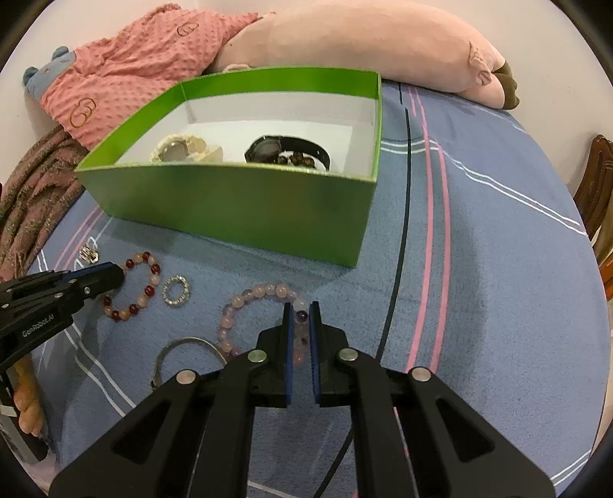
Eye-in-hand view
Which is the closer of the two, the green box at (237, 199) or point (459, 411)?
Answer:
point (459, 411)
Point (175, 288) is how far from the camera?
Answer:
6.0 inches
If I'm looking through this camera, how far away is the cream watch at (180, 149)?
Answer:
8.4 inches
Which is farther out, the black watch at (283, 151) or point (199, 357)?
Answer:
the black watch at (283, 151)
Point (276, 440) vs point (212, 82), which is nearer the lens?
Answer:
point (276, 440)
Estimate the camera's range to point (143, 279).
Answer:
6.2 inches
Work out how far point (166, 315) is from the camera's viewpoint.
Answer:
5.5 inches
